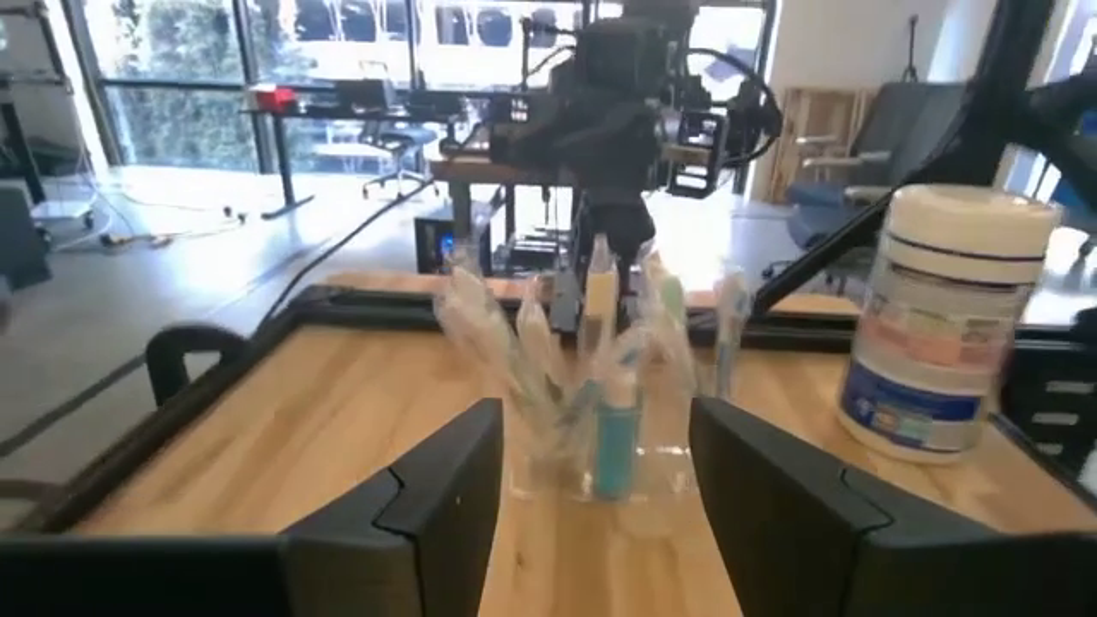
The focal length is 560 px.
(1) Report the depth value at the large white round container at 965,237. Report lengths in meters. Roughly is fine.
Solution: It's about 0.39 meters away.
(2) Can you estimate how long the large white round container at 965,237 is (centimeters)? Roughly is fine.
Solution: Looks like 22 centimeters.
